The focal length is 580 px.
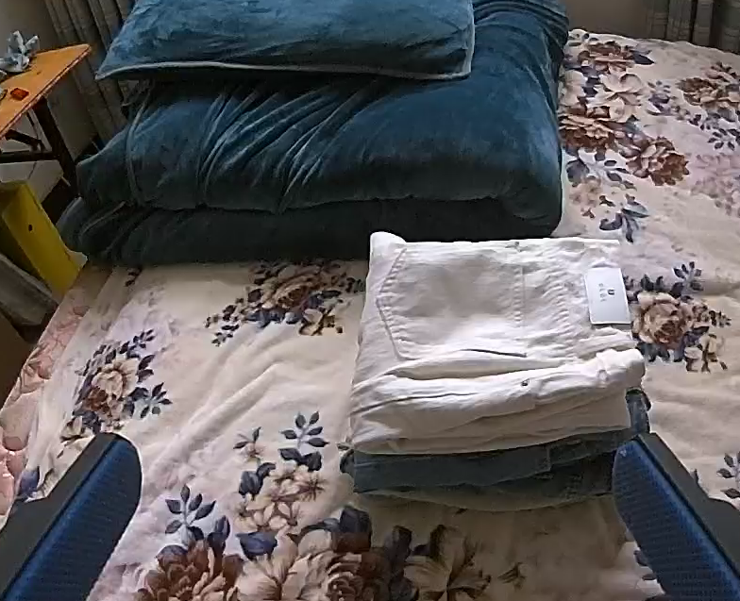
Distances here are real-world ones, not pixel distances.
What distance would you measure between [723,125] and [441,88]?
25.37 inches

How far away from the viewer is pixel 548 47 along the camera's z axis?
41.76 inches

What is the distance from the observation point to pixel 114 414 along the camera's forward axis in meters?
0.78

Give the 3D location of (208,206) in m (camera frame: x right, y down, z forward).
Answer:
(-0.263, -0.152, 0.907)

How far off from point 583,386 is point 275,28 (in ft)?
2.56

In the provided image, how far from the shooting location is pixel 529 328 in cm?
52.0

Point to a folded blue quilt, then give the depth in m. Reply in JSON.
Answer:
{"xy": [332, 156], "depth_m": 0.846}

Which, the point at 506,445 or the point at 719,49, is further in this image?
the point at 719,49

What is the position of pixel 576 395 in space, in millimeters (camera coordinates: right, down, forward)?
(171, 81, 458)

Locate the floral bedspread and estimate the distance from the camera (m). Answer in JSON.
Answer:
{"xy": [276, 571], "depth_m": 0.610}

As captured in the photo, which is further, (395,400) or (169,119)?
(169,119)

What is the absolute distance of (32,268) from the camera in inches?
57.80

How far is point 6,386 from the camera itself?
1339 millimetres

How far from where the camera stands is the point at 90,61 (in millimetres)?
1724

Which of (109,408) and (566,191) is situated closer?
(109,408)

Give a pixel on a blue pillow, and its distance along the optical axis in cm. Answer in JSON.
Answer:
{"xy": [294, 19], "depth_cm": 90.9}

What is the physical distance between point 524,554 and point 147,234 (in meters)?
0.78

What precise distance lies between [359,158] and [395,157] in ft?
0.18

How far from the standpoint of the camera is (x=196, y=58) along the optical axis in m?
0.91

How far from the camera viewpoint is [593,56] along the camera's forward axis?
1.20 m
